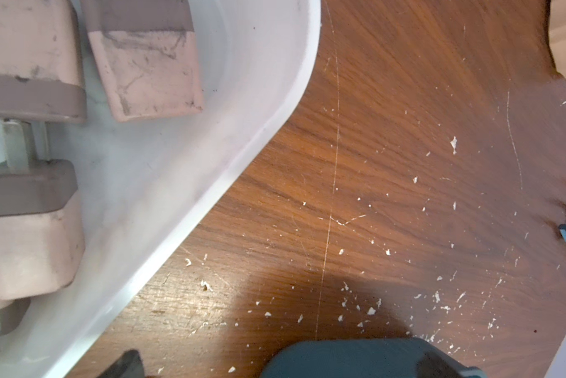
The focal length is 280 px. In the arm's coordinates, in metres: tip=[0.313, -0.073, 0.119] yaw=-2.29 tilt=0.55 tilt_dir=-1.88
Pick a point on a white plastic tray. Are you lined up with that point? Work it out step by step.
White plastic tray: pixel (156, 169)
Where the gripper would land: (202, 239)
Gap right in the picture ≈ -0.023 m
Gap up in the picture ≈ 0.045 m
Picture right, in the arm's axes = (cos(yaw), sin(yaw)) = (cos(-2.29), sin(-2.29)) = (-0.659, -0.752)
Picture up, in the arm's axes = (-sin(yaw), cos(yaw)) = (0.752, -0.659)
Move = gap right × picture right + gap up × picture up = -0.023 × (-0.659, -0.752) + 0.045 × (0.752, -0.659) = (0.049, -0.012) m
Goal = tip + move = (0.313, -0.073) + (0.049, -0.012) = (0.362, -0.085) m
Length of the move = √(0.049² + (-0.012)²) = 0.050 m
Lined up (within 0.02 m)? 0.050 ≥ 0.02, so no
